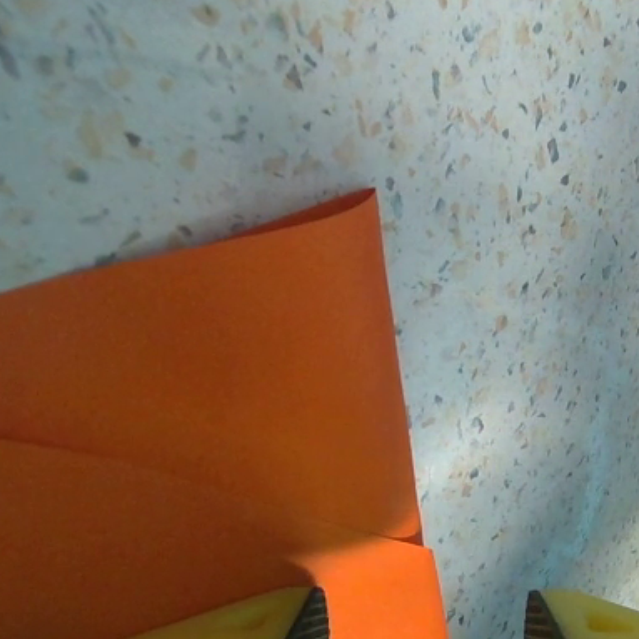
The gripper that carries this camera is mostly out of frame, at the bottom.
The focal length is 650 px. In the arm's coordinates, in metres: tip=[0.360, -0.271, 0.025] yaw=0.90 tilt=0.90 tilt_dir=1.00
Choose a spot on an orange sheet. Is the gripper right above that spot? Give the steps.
Orange sheet: pixel (132, 447)
Spot straight below the gripper: (352, 577)
Gap right in the image ≈ -0.029 m
Gap up in the image ≈ 0.035 m
Image right, in the arm's axes = (cos(yaw), sin(yaw)) = (cos(0.90), sin(0.90)) = (0.622, 0.783)
Image up, in the arm's axes = (-sin(yaw), cos(yaw)) = (-0.783, 0.622)
Move = gap right · image right + gap up · image up = -0.029 · (0.622, 0.783) + 0.035 · (-0.783, 0.622) = (-0.045, -0.001) m
Target = tip + move = (0.360, -0.271) + (-0.045, -0.001) = (0.315, -0.272) m
Length of the move = √((-0.045)² + (-0.001)²) = 0.045 m
Lined up (within 0.02 m)? 0.045 ≥ 0.02, so no
